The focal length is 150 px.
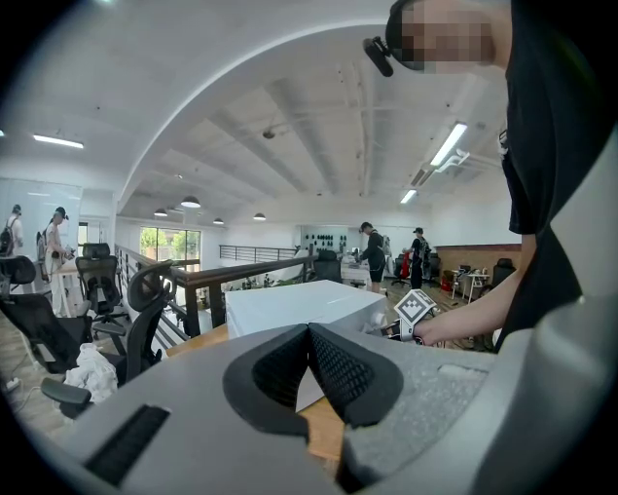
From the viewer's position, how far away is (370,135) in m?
2.44

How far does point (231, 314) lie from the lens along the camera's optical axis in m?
0.35

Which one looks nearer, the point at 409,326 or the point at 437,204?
the point at 409,326

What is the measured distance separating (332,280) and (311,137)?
311.7 cm

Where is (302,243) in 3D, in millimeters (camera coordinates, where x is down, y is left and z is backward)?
(-168, 263, -5645)

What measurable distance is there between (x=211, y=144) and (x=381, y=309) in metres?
4.79

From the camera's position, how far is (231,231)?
6.13 metres

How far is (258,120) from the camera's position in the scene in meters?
2.41

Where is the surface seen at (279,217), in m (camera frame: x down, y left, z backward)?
(-1.220, 1.195, -5.906)

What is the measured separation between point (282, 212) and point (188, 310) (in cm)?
565.3

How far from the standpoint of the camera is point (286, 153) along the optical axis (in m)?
3.64

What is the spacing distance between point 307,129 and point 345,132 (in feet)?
2.71

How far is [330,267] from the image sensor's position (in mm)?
2239

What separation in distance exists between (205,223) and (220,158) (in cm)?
327.2

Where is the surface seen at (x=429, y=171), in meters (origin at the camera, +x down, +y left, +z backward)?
(-1.573, -2.458, -2.319)

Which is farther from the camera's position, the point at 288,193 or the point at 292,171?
the point at 288,193

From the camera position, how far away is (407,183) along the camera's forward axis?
166.62 inches

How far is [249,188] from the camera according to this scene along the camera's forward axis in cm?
550.5

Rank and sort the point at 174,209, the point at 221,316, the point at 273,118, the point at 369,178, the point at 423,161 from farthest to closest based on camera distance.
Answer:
the point at 174,209, the point at 369,178, the point at 423,161, the point at 273,118, the point at 221,316

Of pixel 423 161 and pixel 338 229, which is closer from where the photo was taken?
pixel 423 161

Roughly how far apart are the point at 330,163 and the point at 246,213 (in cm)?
420.3

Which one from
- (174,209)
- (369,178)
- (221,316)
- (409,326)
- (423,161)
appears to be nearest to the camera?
(409,326)

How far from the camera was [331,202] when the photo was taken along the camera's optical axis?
5.55 meters
